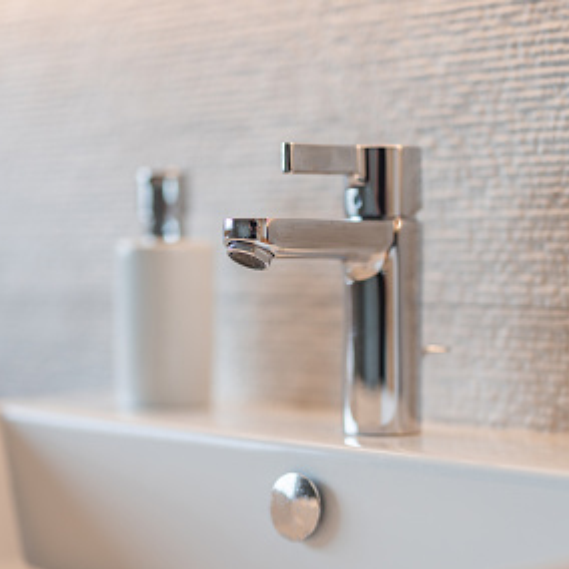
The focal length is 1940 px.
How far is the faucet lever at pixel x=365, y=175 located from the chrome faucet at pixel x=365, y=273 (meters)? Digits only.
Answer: 0.06
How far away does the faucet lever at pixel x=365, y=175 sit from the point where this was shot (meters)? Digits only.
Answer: 1.16
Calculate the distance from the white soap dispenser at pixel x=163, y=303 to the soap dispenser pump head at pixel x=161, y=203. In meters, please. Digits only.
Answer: 0.07
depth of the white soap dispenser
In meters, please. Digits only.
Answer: 1.30
